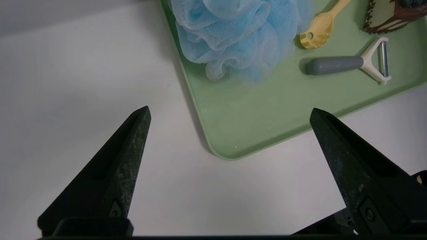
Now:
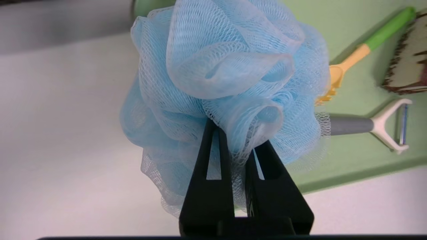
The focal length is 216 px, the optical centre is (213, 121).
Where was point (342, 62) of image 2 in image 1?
[331, 10]
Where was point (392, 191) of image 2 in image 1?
[384, 117]
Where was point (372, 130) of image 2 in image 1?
[362, 66]
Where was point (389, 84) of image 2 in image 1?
[369, 26]
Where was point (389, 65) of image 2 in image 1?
[366, 11]
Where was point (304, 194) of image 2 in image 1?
hidden
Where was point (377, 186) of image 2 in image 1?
[372, 114]
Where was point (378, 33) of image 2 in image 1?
out of view
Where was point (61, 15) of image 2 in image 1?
out of view
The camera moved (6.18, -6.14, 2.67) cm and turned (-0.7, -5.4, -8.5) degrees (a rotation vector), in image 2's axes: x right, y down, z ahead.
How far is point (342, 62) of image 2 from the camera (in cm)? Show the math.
Same point in image 1: (331, 10)
Lens distortion: small
Corrected for the turn = (331, 10) rotated by (0.7, 5.4, 8.5) degrees = (377, 21)
Disparity in y = 21 - 62 = -41 px
Pixels from centre = 21 - 121 = -100 px
Depth = (focal length * move down - pixels from centre * move ahead) / disparity = (216 * (-6.14) - (-100) * 2.67) / (-41) = (-1326.24 - (-267)) / (-41) = -1059.24 / (-41) = 25.8 cm
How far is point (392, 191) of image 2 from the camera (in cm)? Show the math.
Same point in image 1: (384, 117)
Lens distortion: small
Corrected for the turn = (384, 117) rotated by (0.7, 5.4, 8.5) degrees = (419, 143)
Disparity in y = 143 - 191 = -48 px
Pixels from centre = 143 - 121 = 22 px
Depth = (focal length * move down - pixels from centre * move ahead) / disparity = (216 * (-6.14) - 22 * 2.67) / (-48) = (-1326.24 - 58.74) / (-48) = -1384.98 / (-48) = 28.9 cm
